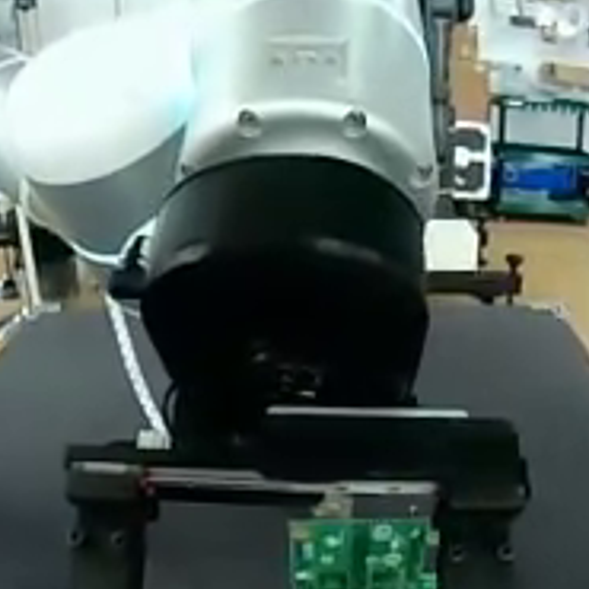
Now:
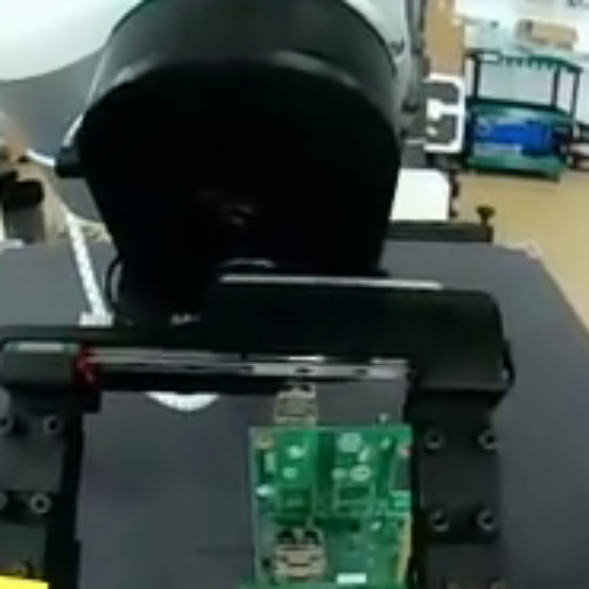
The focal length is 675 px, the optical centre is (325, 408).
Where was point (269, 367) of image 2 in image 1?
[310, 486]
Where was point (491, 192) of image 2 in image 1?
[520, 239]
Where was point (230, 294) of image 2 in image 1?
[276, 426]
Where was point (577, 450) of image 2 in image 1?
out of view
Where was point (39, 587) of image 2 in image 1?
out of view
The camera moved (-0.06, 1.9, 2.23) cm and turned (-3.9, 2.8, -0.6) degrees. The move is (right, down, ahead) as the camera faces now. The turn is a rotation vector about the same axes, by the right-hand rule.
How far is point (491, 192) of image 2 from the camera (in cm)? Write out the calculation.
Same point in image 1: (520, 239)
Lens distortion: too large to triangulate
Depth by eye ≈ 336.9 cm
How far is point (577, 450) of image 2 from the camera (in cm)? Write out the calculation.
Same point in image 1: out of view, so can't triangulate
Depth by eye ≈ 47.3 cm
